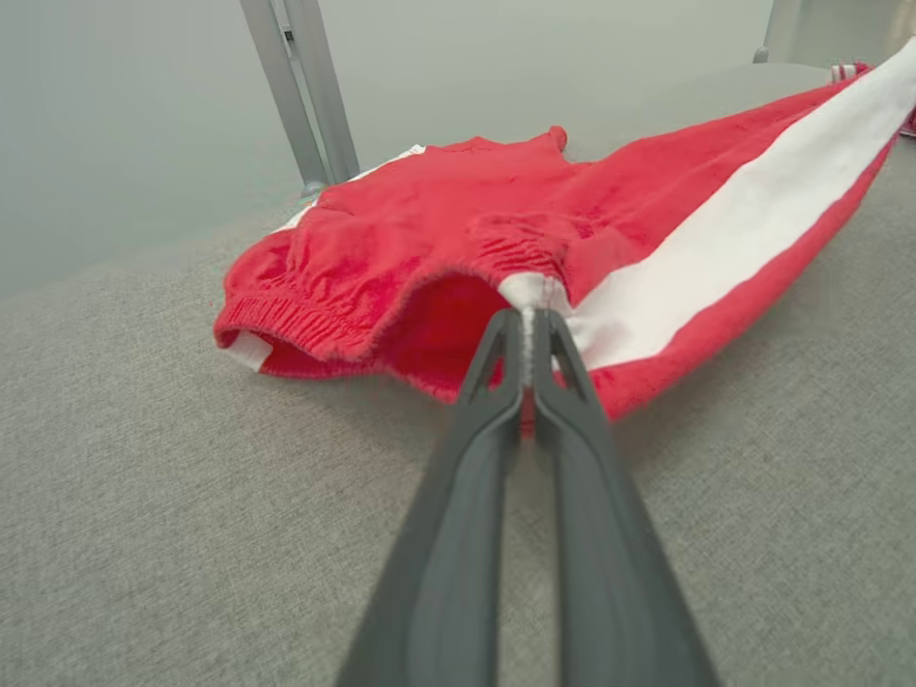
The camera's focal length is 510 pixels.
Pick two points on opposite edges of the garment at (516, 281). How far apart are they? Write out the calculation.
True span ≈ 28.7 cm
Edges: (231, 353), (863, 195)
Span in pixels = √((863 − 231)² + (353 − 195)²) = 651 px
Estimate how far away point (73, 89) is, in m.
0.499
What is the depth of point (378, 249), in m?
0.223
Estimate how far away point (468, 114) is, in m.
0.769
